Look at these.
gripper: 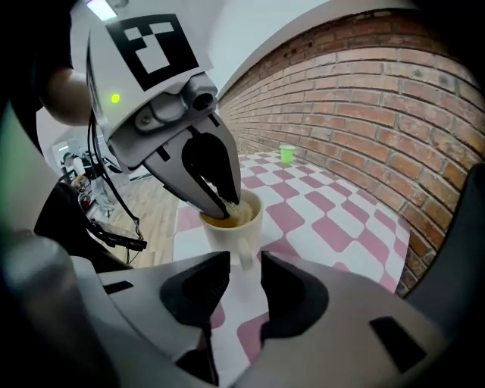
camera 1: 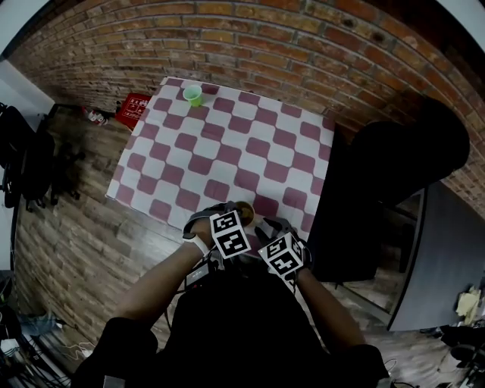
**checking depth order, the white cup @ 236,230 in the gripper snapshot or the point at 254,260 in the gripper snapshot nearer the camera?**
Going with the white cup @ 236,230 in the gripper snapshot.

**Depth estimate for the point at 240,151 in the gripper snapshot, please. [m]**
It's roughly 1.629 metres from the lens.

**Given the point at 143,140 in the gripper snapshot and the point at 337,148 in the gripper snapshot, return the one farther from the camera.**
The point at 337,148 in the gripper snapshot is further away.

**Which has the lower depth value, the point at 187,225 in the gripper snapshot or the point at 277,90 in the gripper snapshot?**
It looks like the point at 187,225 in the gripper snapshot is nearer.

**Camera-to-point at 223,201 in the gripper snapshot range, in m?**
Roughly 0.148 metres.

